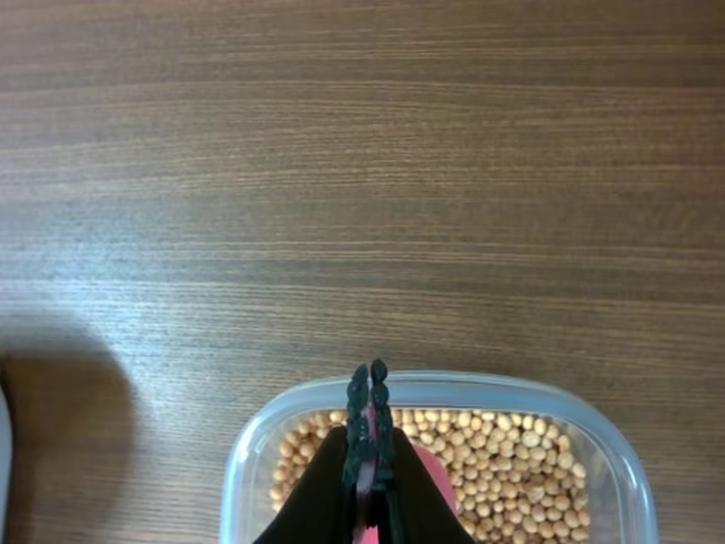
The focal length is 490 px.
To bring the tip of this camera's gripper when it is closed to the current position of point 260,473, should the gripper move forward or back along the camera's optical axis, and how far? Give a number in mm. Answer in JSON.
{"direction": "forward", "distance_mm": 112}

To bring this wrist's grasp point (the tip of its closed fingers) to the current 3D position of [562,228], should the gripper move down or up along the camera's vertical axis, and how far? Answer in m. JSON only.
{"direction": "up", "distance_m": 0.058}

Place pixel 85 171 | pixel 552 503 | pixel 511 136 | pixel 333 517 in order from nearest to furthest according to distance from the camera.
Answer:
pixel 333 517
pixel 552 503
pixel 511 136
pixel 85 171

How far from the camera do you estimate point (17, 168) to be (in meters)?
0.329

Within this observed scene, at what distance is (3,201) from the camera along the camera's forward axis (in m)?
0.327

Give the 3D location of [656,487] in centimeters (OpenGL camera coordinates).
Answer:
(14.1, -10.3, -23.1)

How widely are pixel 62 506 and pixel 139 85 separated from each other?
26.4 cm

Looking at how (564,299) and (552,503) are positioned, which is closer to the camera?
(552,503)

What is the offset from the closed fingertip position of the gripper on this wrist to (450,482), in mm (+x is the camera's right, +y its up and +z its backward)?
(41, -64, -133)

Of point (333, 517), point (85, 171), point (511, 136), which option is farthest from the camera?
point (85, 171)

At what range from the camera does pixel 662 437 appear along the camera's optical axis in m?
0.235

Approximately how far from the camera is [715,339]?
0.781 ft

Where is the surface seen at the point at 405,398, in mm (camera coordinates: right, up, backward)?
(17, -49, -189)

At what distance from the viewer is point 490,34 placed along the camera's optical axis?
28.7 cm

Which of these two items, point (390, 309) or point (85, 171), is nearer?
point (390, 309)

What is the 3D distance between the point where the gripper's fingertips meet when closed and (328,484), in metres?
0.026

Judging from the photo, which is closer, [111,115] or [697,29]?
[697,29]

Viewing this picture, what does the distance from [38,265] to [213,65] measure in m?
0.170

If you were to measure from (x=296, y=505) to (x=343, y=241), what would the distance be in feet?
0.728

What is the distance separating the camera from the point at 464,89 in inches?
11.17

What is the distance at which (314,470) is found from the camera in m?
0.073

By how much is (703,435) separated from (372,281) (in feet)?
0.589

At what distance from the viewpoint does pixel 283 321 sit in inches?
10.95

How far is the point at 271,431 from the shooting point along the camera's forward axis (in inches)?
7.89

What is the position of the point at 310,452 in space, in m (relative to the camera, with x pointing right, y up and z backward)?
(-0.023, -0.081, -0.219)

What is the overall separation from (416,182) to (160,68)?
189mm

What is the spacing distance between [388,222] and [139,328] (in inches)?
6.33
